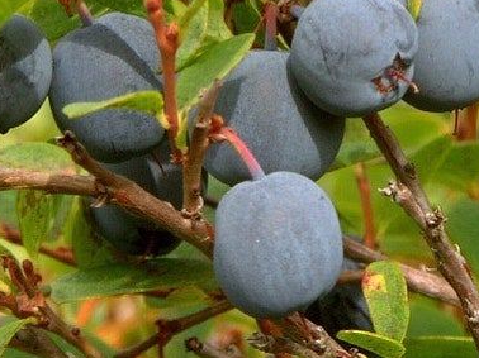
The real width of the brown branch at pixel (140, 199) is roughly 0.2 cm.
